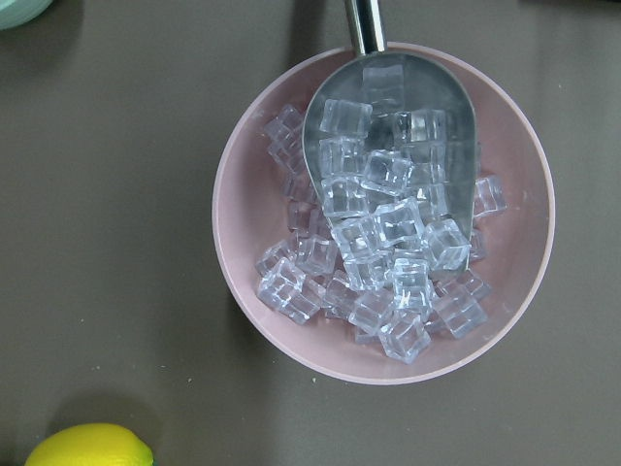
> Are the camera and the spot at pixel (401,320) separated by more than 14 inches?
no
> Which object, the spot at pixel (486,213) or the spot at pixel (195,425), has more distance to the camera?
the spot at pixel (195,425)
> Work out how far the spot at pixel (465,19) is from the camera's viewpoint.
14.1 inches
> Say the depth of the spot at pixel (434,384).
14.1 inches
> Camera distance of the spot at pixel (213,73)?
14.0 inches
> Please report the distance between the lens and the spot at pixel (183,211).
14.0 inches
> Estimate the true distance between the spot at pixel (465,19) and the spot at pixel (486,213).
6.5 inches
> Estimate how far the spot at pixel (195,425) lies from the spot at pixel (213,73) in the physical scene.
11.1 inches
